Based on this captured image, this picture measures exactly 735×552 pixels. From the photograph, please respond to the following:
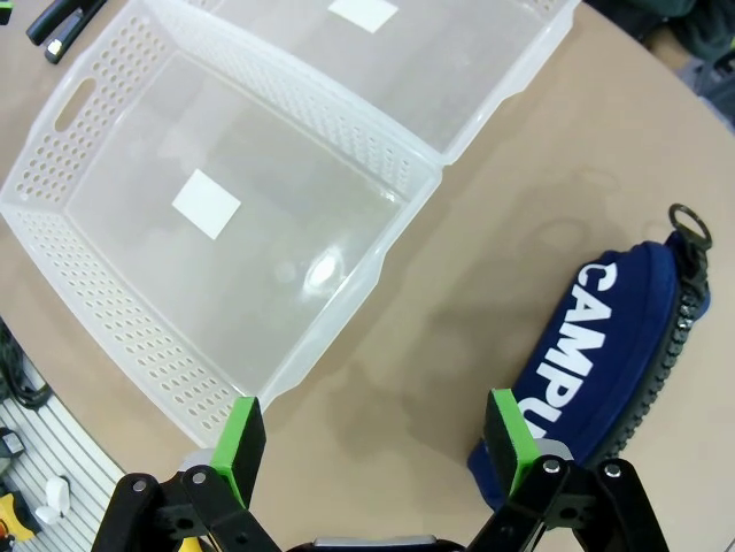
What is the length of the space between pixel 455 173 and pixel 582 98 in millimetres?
131

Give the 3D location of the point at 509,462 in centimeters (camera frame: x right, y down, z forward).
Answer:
(3.7, 4.9, 10.2)

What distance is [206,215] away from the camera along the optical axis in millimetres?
298

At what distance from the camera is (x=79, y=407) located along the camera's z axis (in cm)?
30.3

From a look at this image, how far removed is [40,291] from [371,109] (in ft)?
1.134

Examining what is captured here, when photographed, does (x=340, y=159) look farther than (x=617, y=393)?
Yes

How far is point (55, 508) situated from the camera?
1.312ft

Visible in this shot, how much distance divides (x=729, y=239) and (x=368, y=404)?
34.5cm

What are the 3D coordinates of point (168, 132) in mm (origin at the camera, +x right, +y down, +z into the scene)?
(-170, -126, 303)

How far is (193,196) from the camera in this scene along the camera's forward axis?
0.982ft

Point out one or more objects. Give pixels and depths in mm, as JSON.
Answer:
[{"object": "navy pouch", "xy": [597, 332], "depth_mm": 232}]

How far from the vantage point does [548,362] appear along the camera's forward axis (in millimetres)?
255

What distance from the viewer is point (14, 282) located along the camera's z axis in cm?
31.2

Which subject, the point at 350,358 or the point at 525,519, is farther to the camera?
the point at 350,358

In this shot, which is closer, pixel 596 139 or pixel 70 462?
pixel 596 139

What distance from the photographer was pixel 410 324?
0.945ft

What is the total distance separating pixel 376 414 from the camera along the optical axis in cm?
28.8

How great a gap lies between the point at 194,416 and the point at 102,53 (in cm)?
28.4
